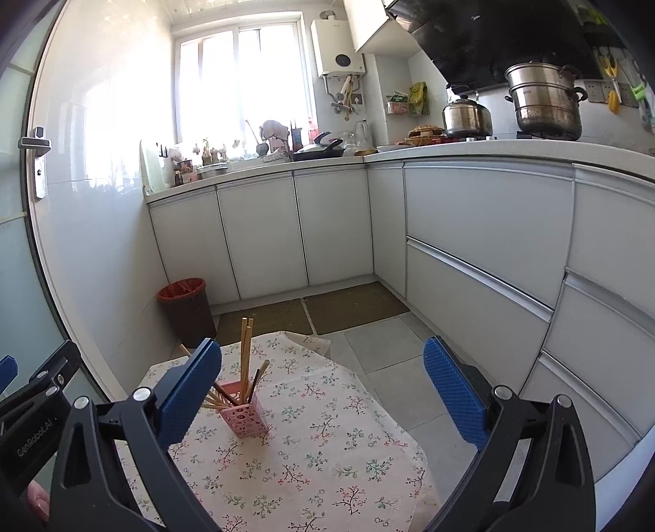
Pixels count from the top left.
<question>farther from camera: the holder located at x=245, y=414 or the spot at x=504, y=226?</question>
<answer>the spot at x=504, y=226</answer>
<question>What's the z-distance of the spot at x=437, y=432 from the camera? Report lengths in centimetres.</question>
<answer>58.7 centimetres</answer>
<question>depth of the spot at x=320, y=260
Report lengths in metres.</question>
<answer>1.420 metres</answer>
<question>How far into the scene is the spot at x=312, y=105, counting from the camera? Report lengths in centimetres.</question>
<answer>158.8 centimetres</answer>
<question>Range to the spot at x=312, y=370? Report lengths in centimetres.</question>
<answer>59.1 centimetres</answer>
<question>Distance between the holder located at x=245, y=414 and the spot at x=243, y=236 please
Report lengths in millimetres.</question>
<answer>1016 millimetres</answer>
